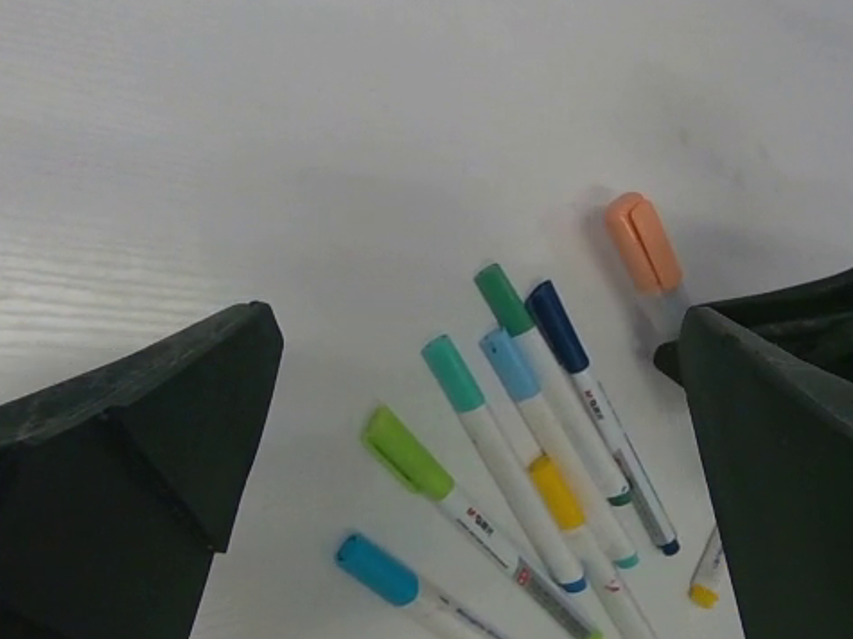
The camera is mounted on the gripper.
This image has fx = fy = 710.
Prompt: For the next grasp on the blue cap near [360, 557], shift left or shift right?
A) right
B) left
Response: B)

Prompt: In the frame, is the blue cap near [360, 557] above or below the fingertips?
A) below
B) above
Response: A)

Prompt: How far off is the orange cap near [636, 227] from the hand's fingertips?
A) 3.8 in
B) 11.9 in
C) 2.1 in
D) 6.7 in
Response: D)

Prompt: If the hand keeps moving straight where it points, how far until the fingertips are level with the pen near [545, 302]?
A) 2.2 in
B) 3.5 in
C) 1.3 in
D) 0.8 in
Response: B)

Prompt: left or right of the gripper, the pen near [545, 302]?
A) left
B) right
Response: B)

